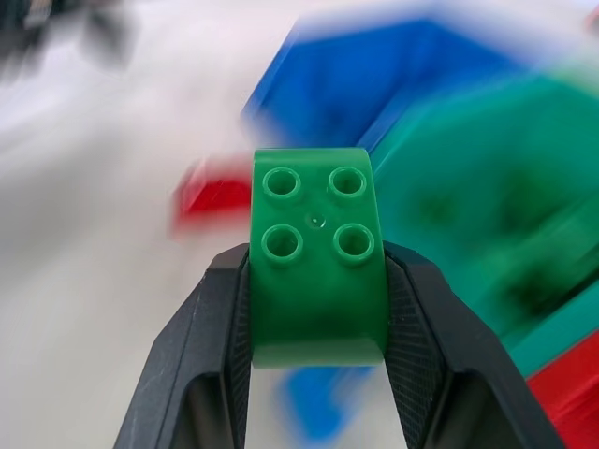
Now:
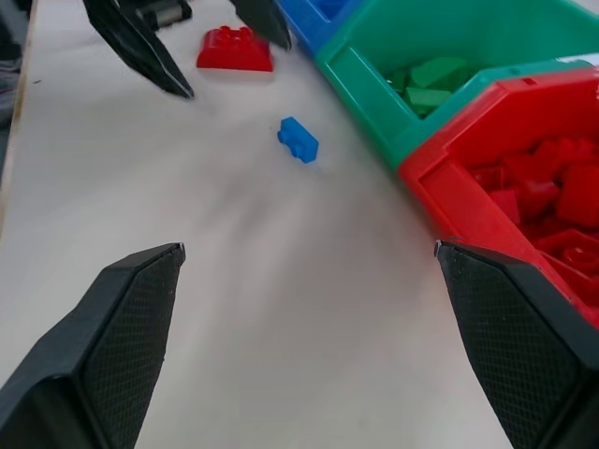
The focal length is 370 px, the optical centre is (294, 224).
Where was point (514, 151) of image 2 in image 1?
out of view
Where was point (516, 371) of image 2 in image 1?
on the gripper
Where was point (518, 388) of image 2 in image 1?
on the gripper
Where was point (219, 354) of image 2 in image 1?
out of view
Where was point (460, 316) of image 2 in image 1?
on the gripper
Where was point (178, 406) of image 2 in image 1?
out of view
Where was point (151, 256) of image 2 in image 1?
on the gripper
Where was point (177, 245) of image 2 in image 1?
on the gripper
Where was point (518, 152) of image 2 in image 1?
out of view
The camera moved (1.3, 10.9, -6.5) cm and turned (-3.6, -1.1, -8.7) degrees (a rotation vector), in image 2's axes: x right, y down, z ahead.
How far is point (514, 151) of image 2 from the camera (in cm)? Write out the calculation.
Match in image 1: out of view, so can't triangulate
Depth by eye ≈ 21.5 cm
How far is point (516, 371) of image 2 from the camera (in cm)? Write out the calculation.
Match in image 1: it moves with the camera, so can't triangulate
Depth by eye ≈ 6.8 cm
